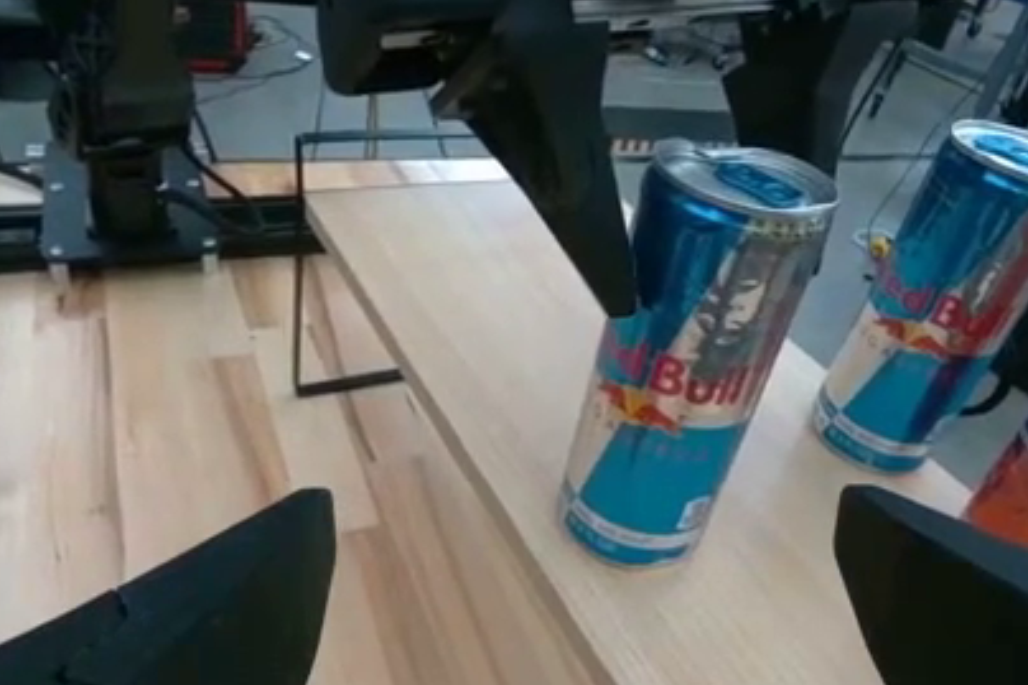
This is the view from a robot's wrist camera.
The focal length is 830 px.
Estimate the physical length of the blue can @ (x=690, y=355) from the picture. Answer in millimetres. about 138mm
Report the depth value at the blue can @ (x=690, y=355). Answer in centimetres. about 23.1cm
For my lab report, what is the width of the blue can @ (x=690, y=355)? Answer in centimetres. about 4.9cm
